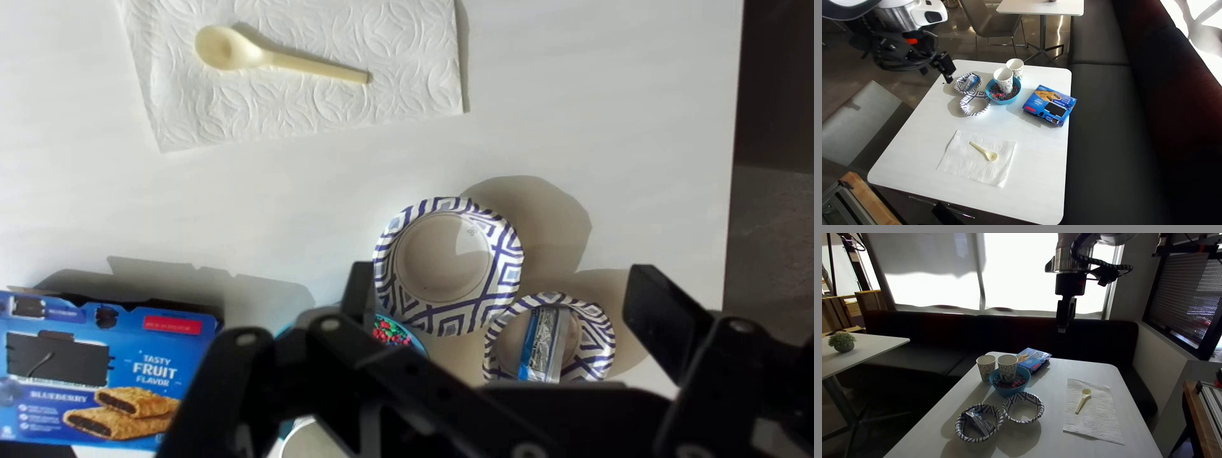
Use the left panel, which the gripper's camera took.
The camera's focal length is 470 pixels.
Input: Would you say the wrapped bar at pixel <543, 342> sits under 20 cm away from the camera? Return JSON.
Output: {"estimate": false}
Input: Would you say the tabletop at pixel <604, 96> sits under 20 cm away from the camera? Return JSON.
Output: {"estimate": false}
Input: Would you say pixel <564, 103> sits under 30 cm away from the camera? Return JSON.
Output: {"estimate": false}
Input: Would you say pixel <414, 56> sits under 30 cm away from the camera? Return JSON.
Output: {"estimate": false}
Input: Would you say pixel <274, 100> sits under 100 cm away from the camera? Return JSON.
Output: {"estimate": true}
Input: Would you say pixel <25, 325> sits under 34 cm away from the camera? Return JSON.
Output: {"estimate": false}
